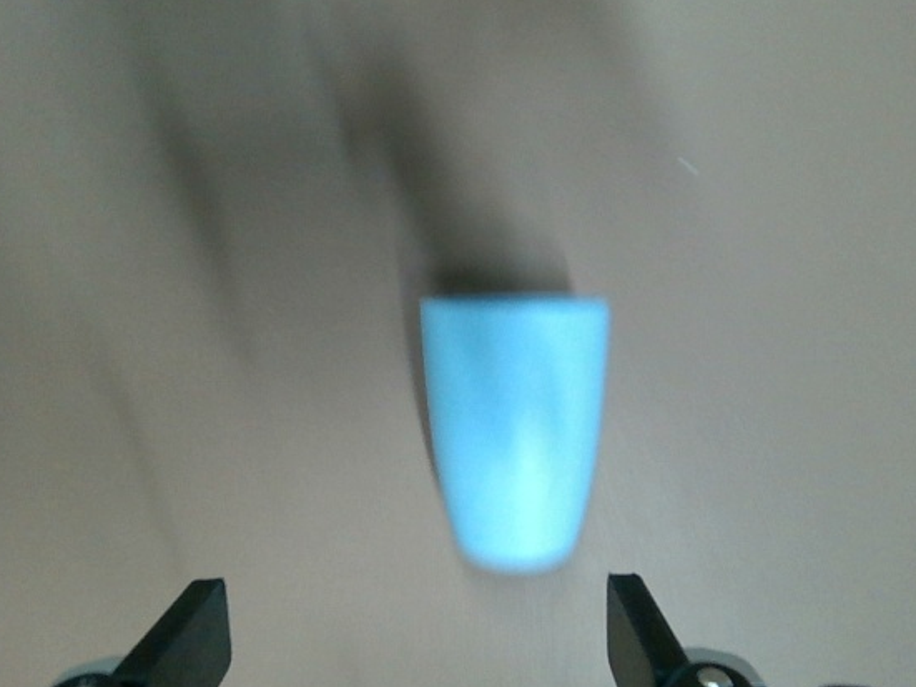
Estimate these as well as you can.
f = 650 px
<question>by how far is the cup seen at (516,433) above or below the gripper axis in the wrist cam image
(Unit: cm)</question>
<answer>up: 1.2 centimetres</answer>
<question>The gripper needs to line up with the cup seen at (516,433); what side-to-side move does that take? (Unit: cm)</question>
<answer>right: 3.5 centimetres</answer>
<question>distance from camera to the cup seen at (516,433)? (Unit: cm)</question>
<answer>27.3 centimetres</answer>
